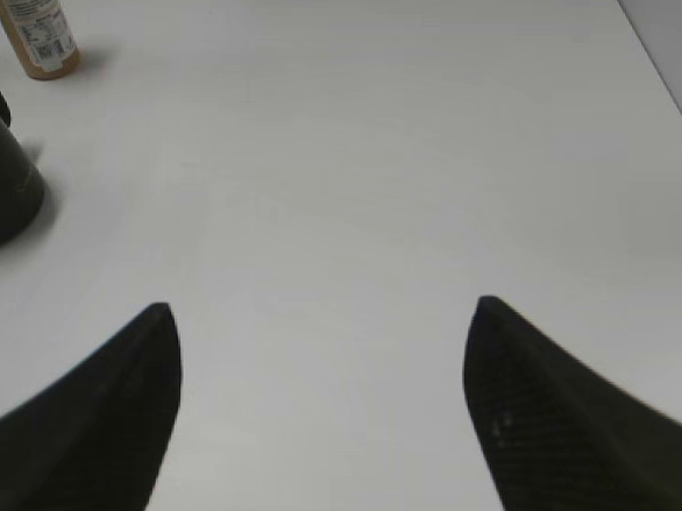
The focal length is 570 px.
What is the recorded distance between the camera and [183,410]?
0.332 m

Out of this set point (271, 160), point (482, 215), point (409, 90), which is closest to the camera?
point (482, 215)

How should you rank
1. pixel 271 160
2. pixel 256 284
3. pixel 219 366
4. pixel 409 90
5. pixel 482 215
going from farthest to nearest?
1. pixel 409 90
2. pixel 271 160
3. pixel 482 215
4. pixel 256 284
5. pixel 219 366

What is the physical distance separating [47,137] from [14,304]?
6.34 inches

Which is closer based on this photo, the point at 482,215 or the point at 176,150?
the point at 482,215

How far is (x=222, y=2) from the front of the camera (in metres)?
0.583

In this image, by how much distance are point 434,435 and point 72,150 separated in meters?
0.350

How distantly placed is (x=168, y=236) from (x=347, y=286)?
0.134 m

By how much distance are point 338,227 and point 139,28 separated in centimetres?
32.1

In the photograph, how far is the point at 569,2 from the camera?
578mm

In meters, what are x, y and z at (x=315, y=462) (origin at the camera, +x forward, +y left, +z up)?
(0.315, 0.014, -0.111)

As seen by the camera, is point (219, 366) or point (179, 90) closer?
point (219, 366)

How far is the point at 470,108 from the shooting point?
19.03 inches

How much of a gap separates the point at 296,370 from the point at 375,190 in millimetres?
154

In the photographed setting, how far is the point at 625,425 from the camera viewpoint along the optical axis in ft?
0.251

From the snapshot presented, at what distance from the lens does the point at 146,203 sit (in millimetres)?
422

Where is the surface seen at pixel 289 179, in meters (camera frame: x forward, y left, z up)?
(0.436, 0.040, 0.058)

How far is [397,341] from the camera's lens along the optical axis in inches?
14.05

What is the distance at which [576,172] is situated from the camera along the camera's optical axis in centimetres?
43.9

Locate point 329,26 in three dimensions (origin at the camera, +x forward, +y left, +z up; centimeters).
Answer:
(55.7, 1.1, 22.7)

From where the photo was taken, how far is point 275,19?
1.853ft

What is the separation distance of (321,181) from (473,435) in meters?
0.211

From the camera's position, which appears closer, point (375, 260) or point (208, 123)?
point (375, 260)
